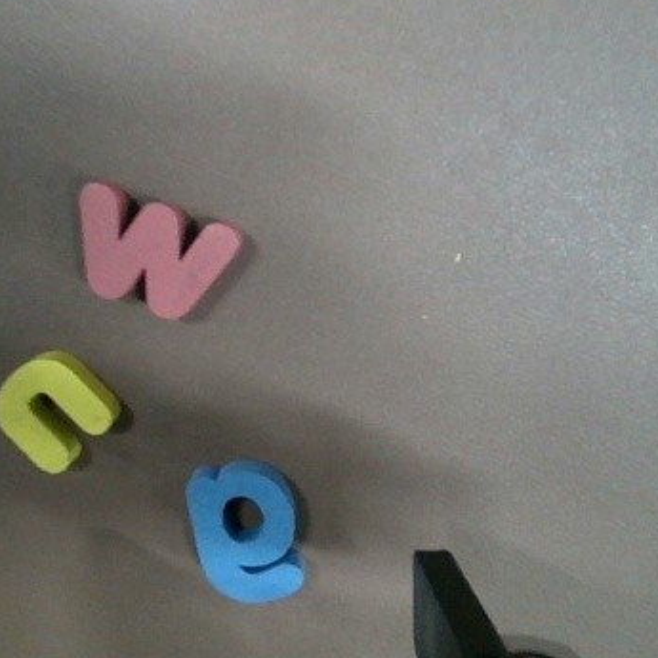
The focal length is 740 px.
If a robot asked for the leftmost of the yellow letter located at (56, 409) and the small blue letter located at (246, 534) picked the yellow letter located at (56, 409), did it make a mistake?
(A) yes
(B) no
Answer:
B
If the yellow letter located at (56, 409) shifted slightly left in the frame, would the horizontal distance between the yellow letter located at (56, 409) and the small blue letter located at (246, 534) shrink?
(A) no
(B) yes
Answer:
A
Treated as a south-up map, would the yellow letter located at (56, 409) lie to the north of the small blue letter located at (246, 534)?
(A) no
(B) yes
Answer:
A
